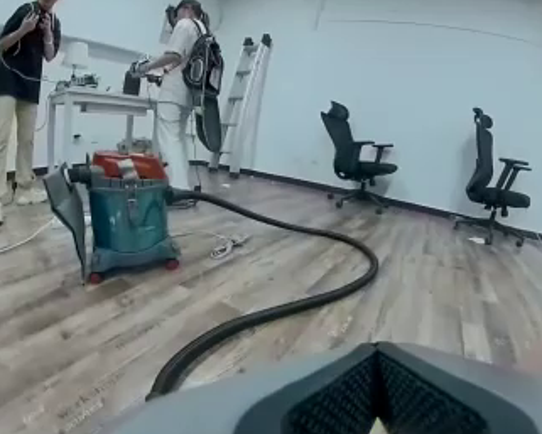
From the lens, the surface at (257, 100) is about three hundred thirty-eight centimetres away.
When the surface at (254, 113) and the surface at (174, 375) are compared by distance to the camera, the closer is the surface at (174, 375).
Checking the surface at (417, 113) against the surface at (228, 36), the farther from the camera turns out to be the surface at (228, 36).
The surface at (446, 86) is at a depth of two hundred two centimetres.
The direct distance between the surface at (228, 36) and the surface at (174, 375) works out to four hundred twenty-six centimetres.
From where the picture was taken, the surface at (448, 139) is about two hundred eleven centimetres away.
